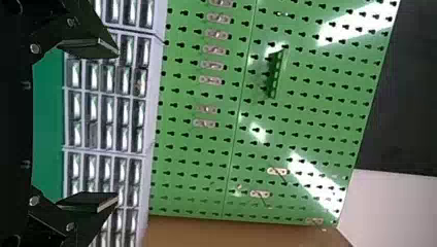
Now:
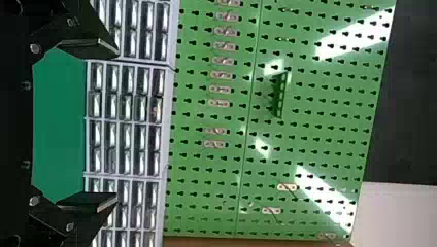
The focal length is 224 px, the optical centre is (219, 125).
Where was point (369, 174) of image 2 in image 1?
[360, 161]
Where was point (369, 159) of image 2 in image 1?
[362, 146]
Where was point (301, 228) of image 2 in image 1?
[289, 213]
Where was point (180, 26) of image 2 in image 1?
out of view
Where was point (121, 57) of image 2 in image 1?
[102, 22]
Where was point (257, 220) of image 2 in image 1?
[245, 203]
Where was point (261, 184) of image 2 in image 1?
[250, 167]
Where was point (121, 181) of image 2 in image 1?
[102, 157]
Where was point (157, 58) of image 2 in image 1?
[142, 25]
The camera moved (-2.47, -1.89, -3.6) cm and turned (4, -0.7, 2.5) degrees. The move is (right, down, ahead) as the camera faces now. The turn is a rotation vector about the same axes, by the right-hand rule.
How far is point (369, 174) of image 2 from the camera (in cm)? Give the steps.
Match in image 1: (360, 161)
Lens distortion: small
With the camera's turn undone = (360, 161) rotated by (-4, 0.7, -2.5) degrees = (368, 171)
Shift in y = 171 - 174 = -3 px, too small to triangulate
Depth by eye ≈ 96.9 cm
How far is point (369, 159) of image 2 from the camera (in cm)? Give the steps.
Match in image 1: (362, 146)
Lens distortion: small
With the camera's turn undone = (362, 146) rotated by (-4, 0.7, -2.5) degrees = (368, 156)
Shift in y = 156 - 159 = -3 px, too small to triangulate
Depth by eye ≈ 95.9 cm
